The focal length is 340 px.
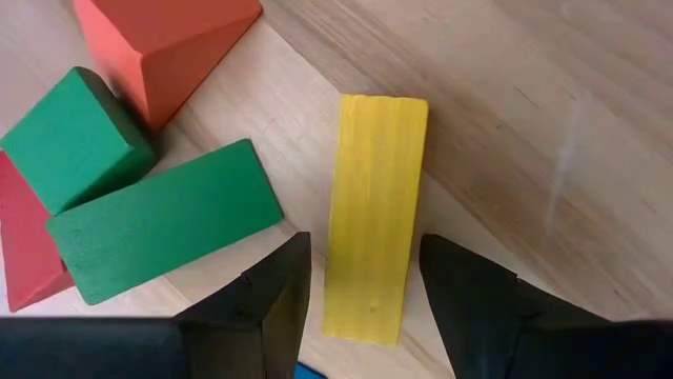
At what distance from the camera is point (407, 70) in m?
0.10

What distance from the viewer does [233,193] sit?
0.10 m

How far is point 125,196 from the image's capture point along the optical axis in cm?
10.0

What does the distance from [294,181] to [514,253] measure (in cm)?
6.9

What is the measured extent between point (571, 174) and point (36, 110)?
15.2cm

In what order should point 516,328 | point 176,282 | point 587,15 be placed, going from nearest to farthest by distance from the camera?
point 516,328 < point 587,15 < point 176,282

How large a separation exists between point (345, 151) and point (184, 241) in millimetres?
57

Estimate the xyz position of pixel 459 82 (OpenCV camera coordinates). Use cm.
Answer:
(3.3, -3.0, 9.4)

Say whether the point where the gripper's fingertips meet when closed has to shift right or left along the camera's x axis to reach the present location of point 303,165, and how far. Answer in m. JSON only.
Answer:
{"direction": "left", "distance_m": 0.021}

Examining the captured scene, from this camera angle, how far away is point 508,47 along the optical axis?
91 mm

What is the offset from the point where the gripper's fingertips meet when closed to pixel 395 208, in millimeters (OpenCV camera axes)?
(5, -15, -22)

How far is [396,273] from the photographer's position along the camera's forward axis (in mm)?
91

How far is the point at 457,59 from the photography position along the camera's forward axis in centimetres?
9.3

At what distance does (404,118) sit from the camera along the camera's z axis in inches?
3.32

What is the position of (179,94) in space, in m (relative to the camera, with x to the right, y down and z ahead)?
(-0.049, -0.030, 0.105)

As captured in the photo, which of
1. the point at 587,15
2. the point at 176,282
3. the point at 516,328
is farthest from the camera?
the point at 176,282

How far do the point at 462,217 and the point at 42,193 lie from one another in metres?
0.12

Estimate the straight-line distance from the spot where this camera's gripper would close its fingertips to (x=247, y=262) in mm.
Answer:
42

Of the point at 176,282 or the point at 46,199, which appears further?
the point at 176,282

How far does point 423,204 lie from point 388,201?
1.8 cm

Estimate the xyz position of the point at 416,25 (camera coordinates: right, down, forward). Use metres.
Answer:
(0.022, -0.046, 0.094)

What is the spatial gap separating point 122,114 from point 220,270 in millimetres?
58

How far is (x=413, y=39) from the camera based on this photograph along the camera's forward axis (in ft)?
0.31

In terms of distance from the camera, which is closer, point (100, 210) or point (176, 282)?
point (100, 210)

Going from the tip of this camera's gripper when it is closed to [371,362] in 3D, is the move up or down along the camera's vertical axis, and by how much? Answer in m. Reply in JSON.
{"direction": "down", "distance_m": 0.037}

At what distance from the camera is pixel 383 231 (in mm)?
89
